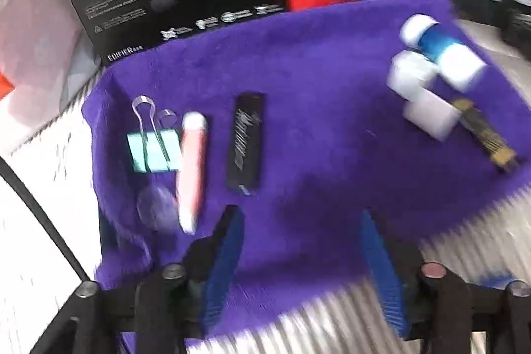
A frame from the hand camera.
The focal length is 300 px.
1. If the image is given a quarter turn clockwise, would the teal binder clip end up above or below the white cap at (431, 114)?
above
2. Would the teal binder clip be on the right or left hand side of a person looking over the camera's shoulder?
left
3. If y increases upward from the bottom of the image, is the y of the white cap at (431, 114) minus the y of the blue-and-white bottle at (444, 45) positive or negative?
negative
4. Splitting the image with a vertical line between the black-and-gold tube at (488, 134) and the pink tube at (192, 167), is the pink tube at (192, 167) in the right or left part?
left
5. Is the blue-and-white bottle at (444, 45) closer to the image's left edge than to its right edge?
no
